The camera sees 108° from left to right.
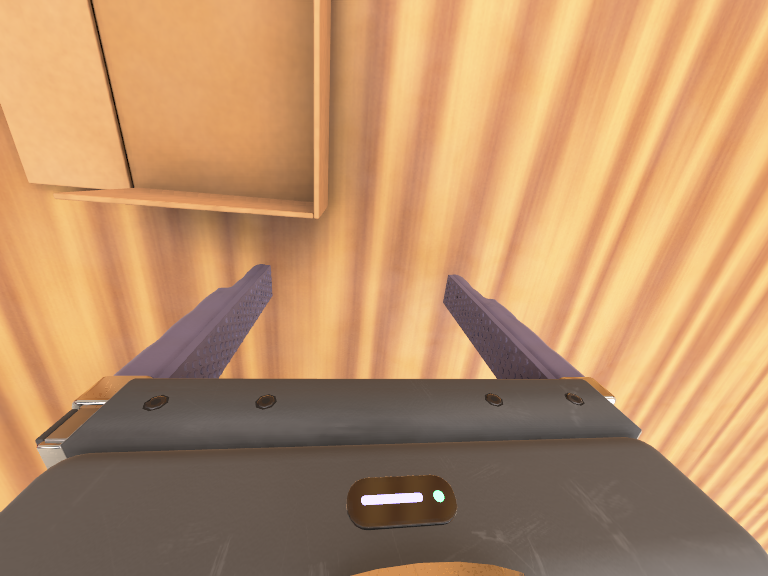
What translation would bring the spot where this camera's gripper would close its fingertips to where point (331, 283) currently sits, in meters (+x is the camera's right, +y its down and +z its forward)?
(-0.028, -0.001, 0.027)

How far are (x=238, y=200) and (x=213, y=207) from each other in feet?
0.102

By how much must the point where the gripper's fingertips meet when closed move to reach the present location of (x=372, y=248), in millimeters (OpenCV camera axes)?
(7, -30, 19)

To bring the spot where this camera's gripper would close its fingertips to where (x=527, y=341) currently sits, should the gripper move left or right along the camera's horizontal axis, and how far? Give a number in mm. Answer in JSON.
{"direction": "right", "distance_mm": 82}

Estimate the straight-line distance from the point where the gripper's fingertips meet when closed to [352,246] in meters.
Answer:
0.037

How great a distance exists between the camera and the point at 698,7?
0.619ft

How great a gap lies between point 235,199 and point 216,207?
35 millimetres

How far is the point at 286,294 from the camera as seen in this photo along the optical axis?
23.4 centimetres

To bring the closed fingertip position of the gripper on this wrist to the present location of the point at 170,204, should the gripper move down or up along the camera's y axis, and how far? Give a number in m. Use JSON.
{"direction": "up", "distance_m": 0.040}

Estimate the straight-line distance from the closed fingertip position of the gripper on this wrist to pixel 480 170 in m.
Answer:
0.126

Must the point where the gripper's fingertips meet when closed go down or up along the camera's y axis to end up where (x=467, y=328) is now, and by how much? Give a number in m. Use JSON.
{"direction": "down", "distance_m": 0.028}

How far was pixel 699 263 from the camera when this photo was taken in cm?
26.8

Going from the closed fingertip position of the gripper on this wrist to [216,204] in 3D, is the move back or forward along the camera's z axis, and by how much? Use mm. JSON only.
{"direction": "back", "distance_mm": 59}

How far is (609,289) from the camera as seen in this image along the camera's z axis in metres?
0.268

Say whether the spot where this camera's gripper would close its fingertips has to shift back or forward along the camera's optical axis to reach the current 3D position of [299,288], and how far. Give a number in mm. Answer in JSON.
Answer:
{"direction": "forward", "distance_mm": 25}

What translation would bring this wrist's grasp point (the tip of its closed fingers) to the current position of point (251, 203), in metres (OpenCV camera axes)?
(-0.063, -0.048, -0.042)

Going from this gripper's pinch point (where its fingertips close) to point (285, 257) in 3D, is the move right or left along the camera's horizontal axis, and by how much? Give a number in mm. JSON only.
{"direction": "left", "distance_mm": 62}

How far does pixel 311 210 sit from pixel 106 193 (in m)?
0.108

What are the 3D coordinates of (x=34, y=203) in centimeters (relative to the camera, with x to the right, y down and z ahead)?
(-23.8, -5.8, 18.9)

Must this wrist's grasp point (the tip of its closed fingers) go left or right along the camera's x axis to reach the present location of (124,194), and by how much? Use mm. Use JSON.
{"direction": "left", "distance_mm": 125}
